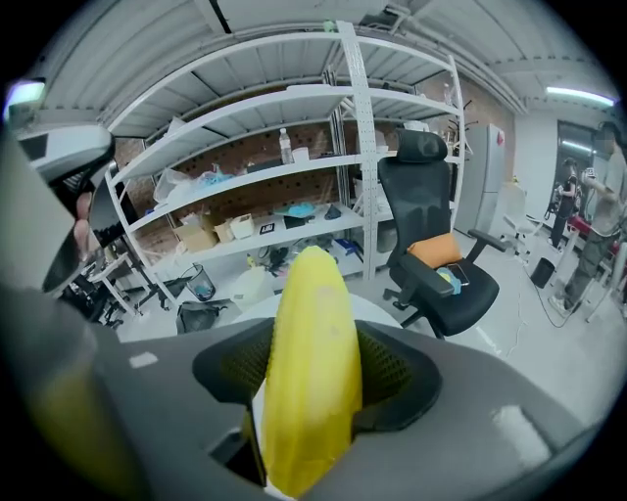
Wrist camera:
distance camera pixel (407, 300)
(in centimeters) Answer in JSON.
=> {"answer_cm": 58.6}
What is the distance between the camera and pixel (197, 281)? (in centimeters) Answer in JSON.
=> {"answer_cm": 100.9}
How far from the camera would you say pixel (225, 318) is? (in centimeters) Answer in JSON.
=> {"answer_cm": 109.8}
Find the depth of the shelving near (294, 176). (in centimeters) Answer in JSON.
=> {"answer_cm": 134.2}
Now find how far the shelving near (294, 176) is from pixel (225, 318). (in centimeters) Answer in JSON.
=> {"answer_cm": 145.4}
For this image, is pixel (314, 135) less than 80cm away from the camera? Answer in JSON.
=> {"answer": false}
